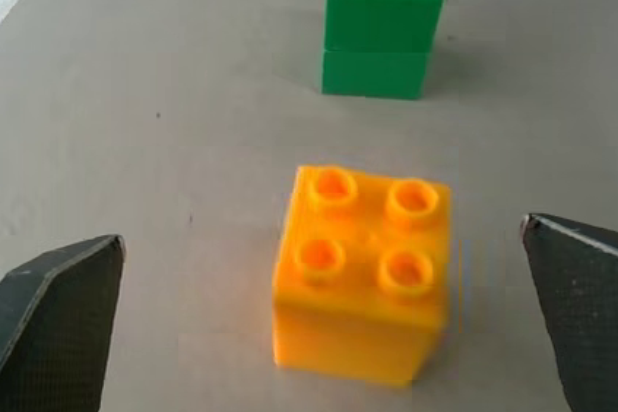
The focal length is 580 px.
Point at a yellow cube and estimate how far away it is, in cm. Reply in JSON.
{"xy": [364, 275], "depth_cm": 10.3}
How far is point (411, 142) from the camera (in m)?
0.16
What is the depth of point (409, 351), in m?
0.11
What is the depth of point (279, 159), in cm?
15.8
